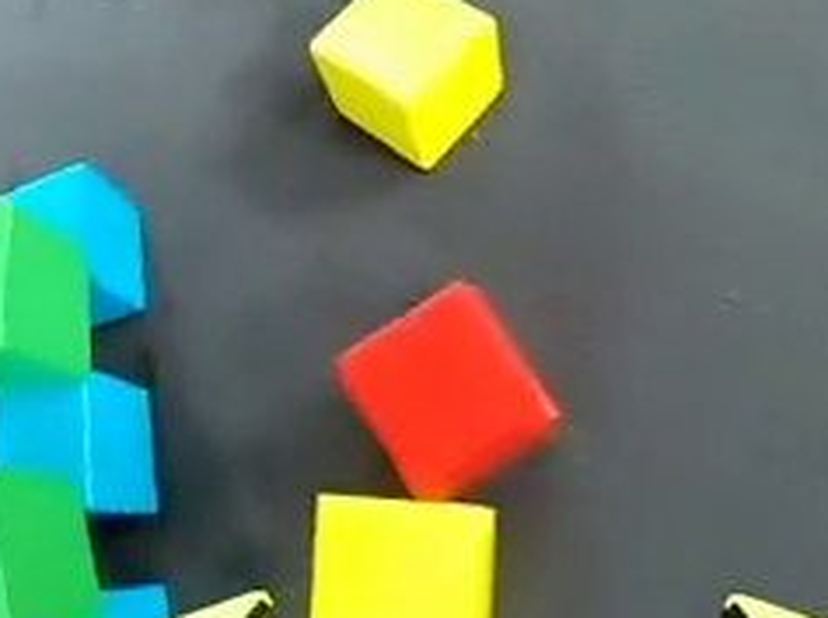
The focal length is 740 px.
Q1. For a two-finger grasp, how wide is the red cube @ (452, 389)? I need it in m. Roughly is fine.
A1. I'd estimate 0.03 m.

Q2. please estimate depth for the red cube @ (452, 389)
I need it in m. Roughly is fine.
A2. Approximately 0.13 m.

